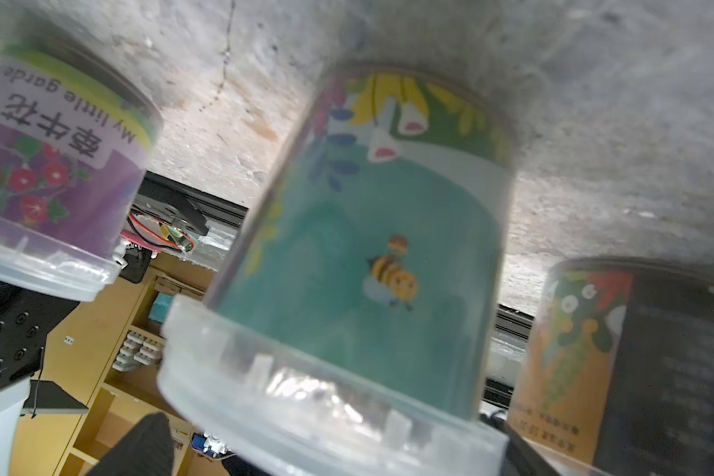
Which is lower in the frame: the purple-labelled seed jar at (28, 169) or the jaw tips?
the jaw tips

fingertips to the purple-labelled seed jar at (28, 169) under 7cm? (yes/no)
no

